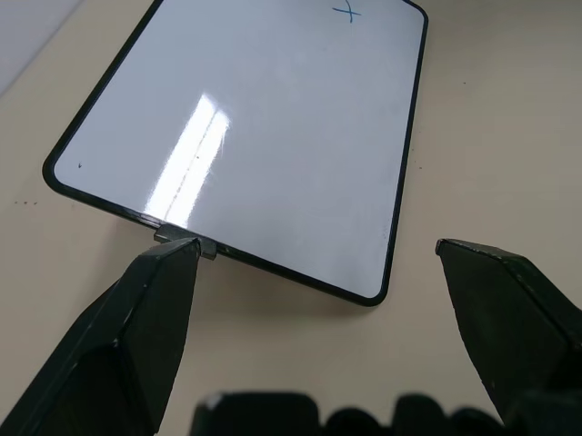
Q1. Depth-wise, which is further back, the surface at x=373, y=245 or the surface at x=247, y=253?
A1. Of the pair the surface at x=373, y=245 and the surface at x=247, y=253, the one farther out is the surface at x=373, y=245.

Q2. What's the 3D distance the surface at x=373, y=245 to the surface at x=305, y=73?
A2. Measured in 3D, the distance from the surface at x=373, y=245 to the surface at x=305, y=73 is 10.4 cm.

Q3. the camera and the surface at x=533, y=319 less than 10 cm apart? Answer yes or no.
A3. yes

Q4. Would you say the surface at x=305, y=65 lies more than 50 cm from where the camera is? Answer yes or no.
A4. no

